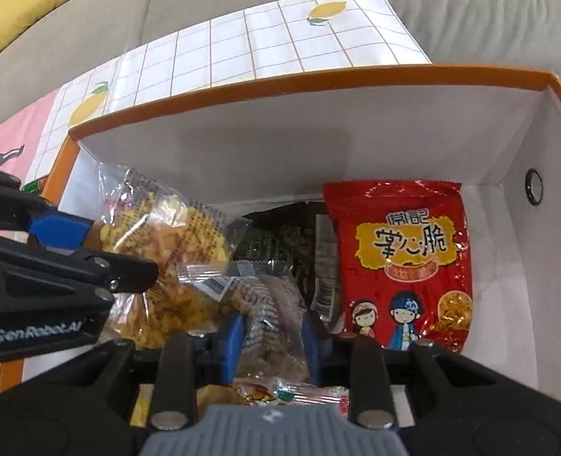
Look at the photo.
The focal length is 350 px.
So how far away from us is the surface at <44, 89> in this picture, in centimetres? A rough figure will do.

48 cm

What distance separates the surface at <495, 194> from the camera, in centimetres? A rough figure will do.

22 cm

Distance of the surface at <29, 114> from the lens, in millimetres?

446 mm

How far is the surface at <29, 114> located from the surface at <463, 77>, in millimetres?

592 mm

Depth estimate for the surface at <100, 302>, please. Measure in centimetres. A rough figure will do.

10 cm

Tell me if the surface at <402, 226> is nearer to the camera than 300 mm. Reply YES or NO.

YES

